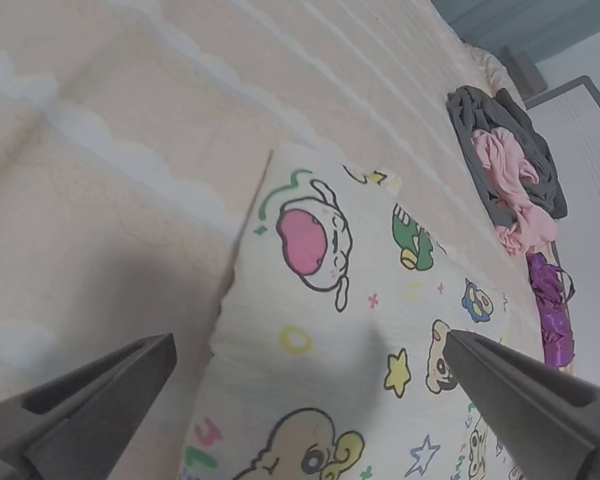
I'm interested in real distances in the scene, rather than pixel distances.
distance the spot at pixel <228, 195> to the spot at pixel <568, 89>: 65.4 inches
distance the spot at pixel <507, 15> to the spot at pixel <207, 254>: 70.9 inches
distance the spot at pixel <172, 349> to the spot at pixel <113, 397>: 1.4 inches
nearest to cam (the spot at pixel <507, 111>|the spot at pixel <507, 15>): the spot at pixel <507, 111>
more distant: the spot at pixel <568, 89> or the spot at pixel <172, 349>: the spot at pixel <568, 89>
camera-to-spot at pixel <113, 397> distance: 2.4 inches
measured depth of the spot at pixel <228, 195>: 5.2 inches
